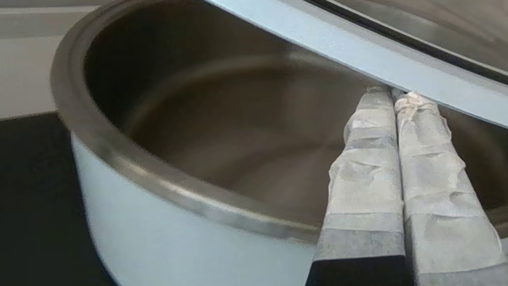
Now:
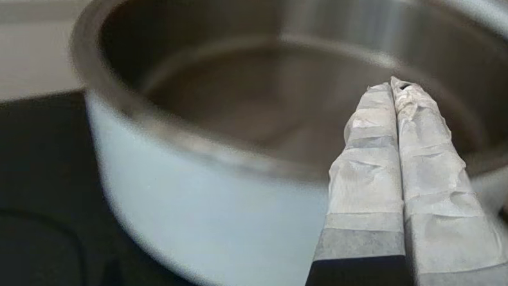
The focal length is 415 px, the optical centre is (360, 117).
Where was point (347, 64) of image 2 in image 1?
[357, 87]
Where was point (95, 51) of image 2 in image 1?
[75, 77]
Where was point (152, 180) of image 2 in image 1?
[131, 230]
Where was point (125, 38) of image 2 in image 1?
[117, 59]
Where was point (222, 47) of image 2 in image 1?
[224, 67]
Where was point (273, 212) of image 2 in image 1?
[269, 276]
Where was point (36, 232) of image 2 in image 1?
[4, 278]
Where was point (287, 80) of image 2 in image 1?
[293, 103]
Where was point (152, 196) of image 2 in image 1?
[132, 246]
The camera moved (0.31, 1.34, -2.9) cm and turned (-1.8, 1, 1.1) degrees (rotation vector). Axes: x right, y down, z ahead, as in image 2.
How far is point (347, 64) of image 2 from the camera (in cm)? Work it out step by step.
Same point in image 1: (357, 87)
Lens distortion: small
Corrected for the turn = (357, 87) rotated by (1.8, -1, -1.1) degrees = (349, 74)
Parallax in y = 74 − 64 = 10 px
Pixels from centre = 74 − 117 = -43 px
Depth = (focal length × move down − pixels from centre × move ahead) ÷ parallax = (415 × 1.34 − (-43) × (-2.9)) ÷ 10 = (556.1 − 124.7) ÷ 10 = 431.4 ÷ 10 = 43.1 cm
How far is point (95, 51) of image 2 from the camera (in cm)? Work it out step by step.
Same point in image 1: (75, 77)
Lens distortion: small
Corrected for the turn = (75, 77) rotated by (1.8, -1, -1.1) degrees = (62, 69)
Parallax in x = 62 − 95 = -33 px
Pixels from centre = 62 − 360 = -298 px
Depth = (focal length × move right − pixels from centre × move ahead) ÷ parallax = (415 × 0.31 − (-298) × (-2.9)) ÷ (-33) = (128.65 − 864.2) ÷ (-33) = -735.55 ÷ (-33) = 22.3 cm
